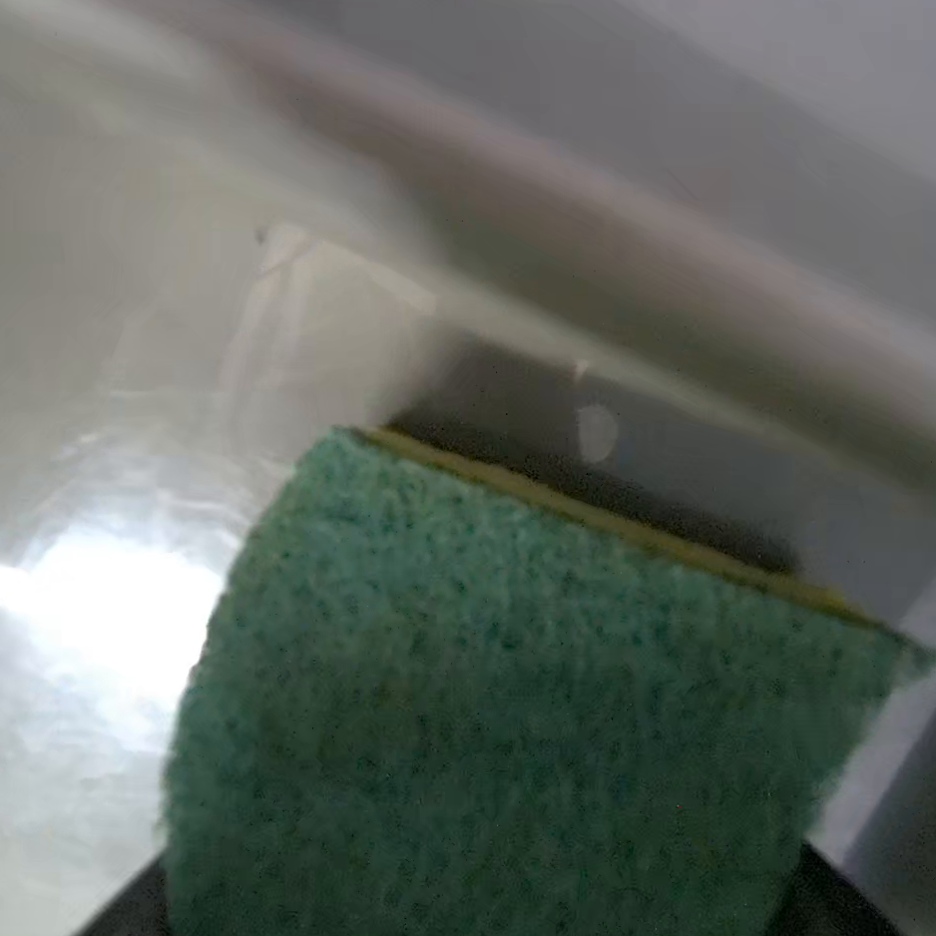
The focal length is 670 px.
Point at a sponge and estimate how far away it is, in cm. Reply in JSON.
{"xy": [505, 688], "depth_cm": 6.7}
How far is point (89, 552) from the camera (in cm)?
8.9
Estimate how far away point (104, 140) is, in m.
0.080
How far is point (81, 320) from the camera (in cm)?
8.4
